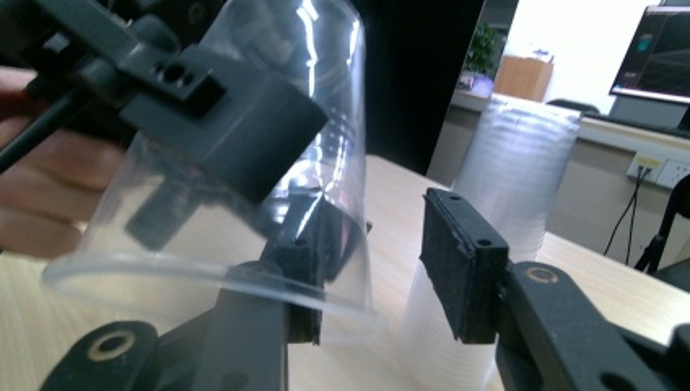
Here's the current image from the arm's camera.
The point at column 391, row 36 — depth? Round it. 128 cm.
The point at column 552, row 258 — depth? Round it. 43 cm.
The point at column 572, row 263 — depth? Round it. 43 cm.
The point at column 410, row 194 — depth? Round it. 56 cm.
